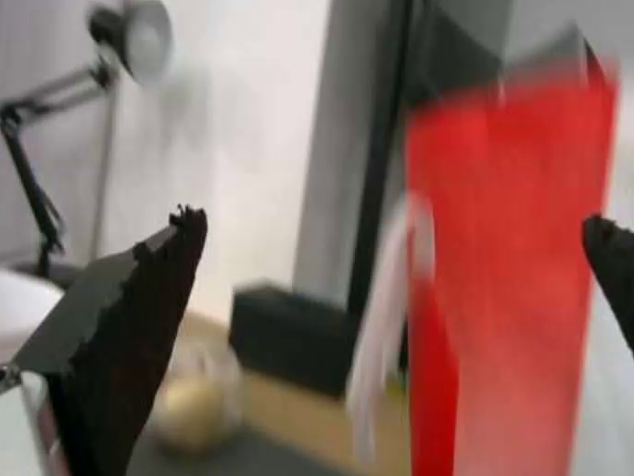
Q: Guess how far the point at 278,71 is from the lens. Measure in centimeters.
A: about 91.9 centimeters
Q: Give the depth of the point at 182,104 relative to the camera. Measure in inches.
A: about 41.0 inches
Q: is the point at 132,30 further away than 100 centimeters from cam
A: no
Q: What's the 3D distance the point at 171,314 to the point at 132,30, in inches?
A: about 32.7 inches
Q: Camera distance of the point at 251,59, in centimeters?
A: about 95.2 centimeters
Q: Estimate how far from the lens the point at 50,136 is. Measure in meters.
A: about 1.172 meters
